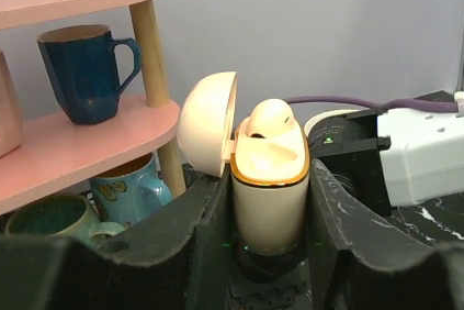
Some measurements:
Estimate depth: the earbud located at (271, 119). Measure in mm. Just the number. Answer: 129
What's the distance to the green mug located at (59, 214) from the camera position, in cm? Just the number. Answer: 52.7
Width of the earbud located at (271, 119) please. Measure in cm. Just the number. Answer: 1.4
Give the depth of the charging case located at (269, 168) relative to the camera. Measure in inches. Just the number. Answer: 4.5
